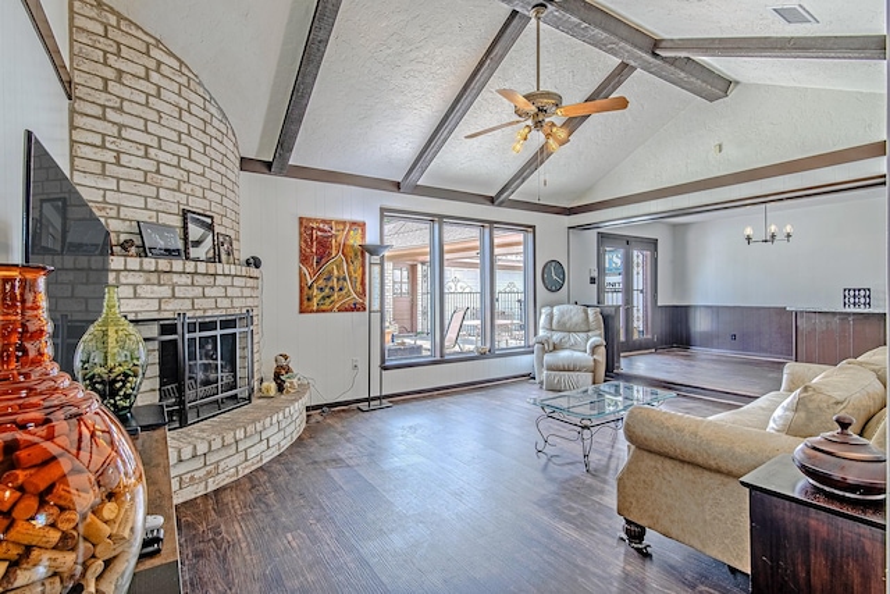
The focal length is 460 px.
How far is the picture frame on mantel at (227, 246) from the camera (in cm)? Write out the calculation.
Opposite edges: (225, 233), (227, 263)
True size: about 26.2 cm
Size in pixels = sqrt((227 - 225)^2 + (263 - 233)^2) = 30 px
Depth = focal length * true size / size in pixels = 460 * 26.2 / 30 = 401.7 cm
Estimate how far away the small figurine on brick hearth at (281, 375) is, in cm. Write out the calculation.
Opposite edges: (284, 353), (281, 393)
True size: about 39.8 cm
Size in pixels = sqrt((284 - 281)^2 + (393 - 353)^2) = 40 px
Depth = focal length * true size / size in pixels = 460 * 39.8 / 40 = 457.7 cm
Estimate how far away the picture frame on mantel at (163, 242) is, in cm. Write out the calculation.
Opposite edges: (141, 240), (181, 240)
True size: about 27.9 cm
Size in pixels = 181 - 141 = 40 px
Depth = focal length * true size / size in pixels = 460 * 27.9 / 40 = 320.9 cm
